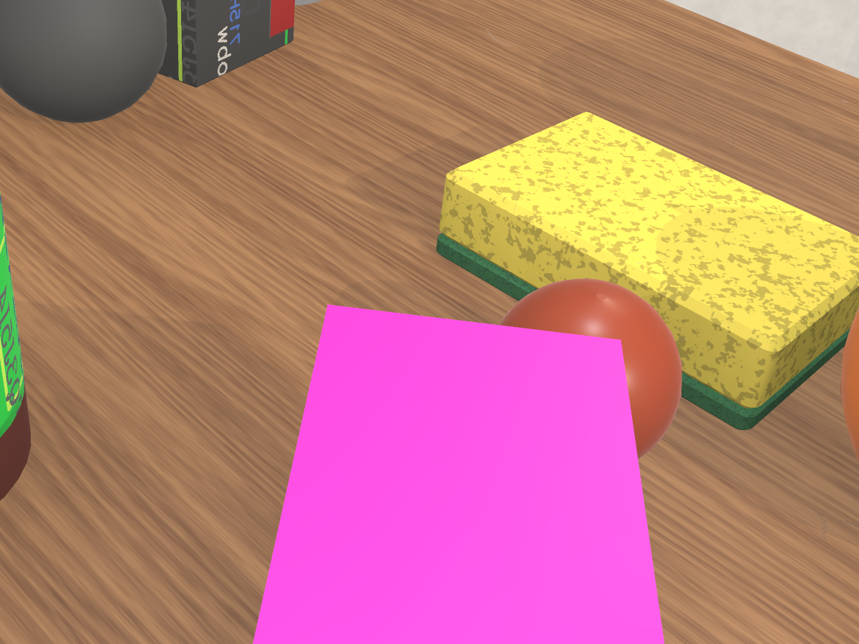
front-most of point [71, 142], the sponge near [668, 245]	the sponge near [668, 245]
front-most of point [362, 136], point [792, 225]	point [792, 225]
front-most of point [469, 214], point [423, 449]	point [423, 449]
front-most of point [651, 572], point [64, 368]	point [651, 572]
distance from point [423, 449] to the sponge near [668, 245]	147 millimetres
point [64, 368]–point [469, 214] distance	112 millimetres
